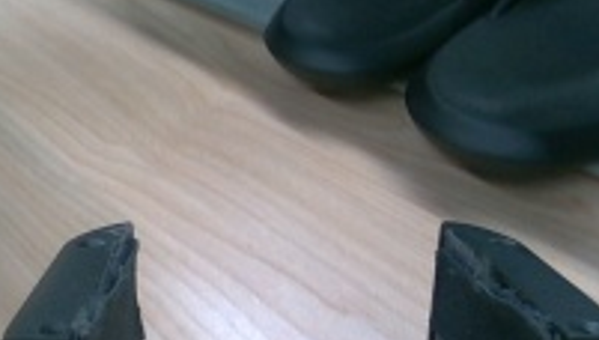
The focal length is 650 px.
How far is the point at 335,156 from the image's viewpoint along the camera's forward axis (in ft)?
0.982

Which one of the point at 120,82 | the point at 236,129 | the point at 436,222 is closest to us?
the point at 436,222

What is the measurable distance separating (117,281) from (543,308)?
0.053 meters

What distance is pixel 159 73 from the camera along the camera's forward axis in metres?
0.368

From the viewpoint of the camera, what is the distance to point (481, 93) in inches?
10.03

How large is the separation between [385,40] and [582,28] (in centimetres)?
7.7

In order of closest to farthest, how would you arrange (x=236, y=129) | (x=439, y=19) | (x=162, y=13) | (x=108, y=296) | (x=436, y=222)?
(x=108, y=296) → (x=436, y=222) → (x=439, y=19) → (x=236, y=129) → (x=162, y=13)

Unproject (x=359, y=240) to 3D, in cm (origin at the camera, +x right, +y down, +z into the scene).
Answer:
(2.3, 2.9, 26.3)

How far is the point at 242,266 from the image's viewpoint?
0.856ft

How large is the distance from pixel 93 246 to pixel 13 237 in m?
0.227

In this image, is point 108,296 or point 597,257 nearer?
point 108,296

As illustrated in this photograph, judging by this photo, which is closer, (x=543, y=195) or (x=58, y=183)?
(x=543, y=195)

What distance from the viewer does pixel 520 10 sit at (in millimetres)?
292

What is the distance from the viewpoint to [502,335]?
0.269 ft

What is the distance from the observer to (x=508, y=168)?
24.4 cm

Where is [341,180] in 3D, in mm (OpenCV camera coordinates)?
(18, 5, 288)

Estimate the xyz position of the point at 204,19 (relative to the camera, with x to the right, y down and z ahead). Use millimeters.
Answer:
(-59, -91, 402)

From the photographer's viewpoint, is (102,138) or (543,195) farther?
(102,138)

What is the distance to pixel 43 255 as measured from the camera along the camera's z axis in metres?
0.281

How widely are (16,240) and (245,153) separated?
0.379 ft

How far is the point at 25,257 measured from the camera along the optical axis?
28.1cm

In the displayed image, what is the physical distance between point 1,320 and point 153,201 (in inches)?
3.33

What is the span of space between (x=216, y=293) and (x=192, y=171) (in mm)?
74
